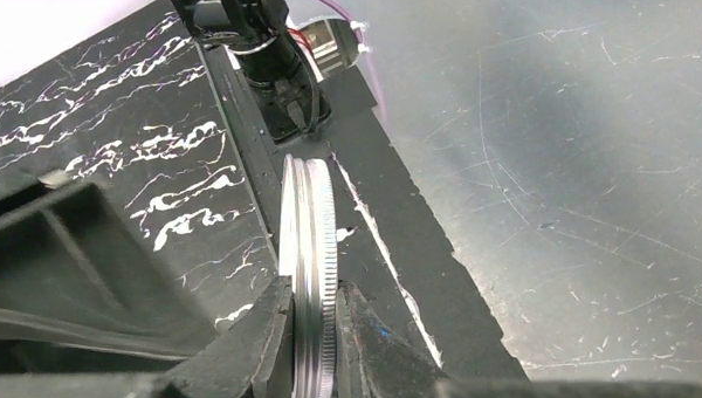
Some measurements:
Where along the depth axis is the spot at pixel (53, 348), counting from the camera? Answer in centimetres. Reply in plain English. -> Approximately 18.9 cm.
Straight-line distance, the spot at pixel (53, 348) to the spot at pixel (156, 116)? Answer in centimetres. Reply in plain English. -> Around 45.9 cm.
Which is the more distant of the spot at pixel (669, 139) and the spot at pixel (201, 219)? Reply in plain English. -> It would be the spot at pixel (201, 219).
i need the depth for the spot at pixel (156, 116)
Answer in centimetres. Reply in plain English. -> Close to 60.3 cm.
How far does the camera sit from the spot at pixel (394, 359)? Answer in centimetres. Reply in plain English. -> I'd say 8.5 cm.
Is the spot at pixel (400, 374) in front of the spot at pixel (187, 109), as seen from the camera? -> Yep
